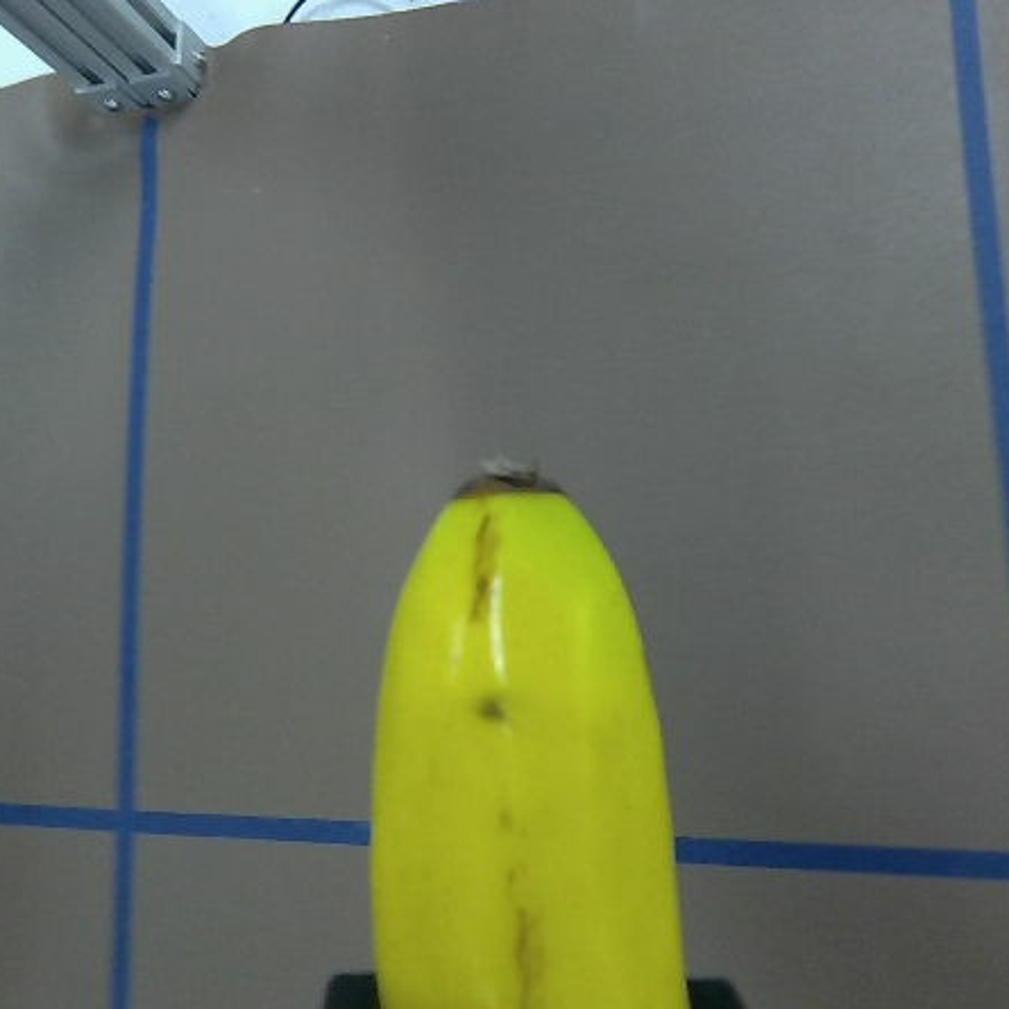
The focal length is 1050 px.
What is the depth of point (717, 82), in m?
0.474
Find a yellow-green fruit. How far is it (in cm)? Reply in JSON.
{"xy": [522, 867], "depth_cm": 12.6}
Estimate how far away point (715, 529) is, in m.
0.438
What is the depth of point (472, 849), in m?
0.129
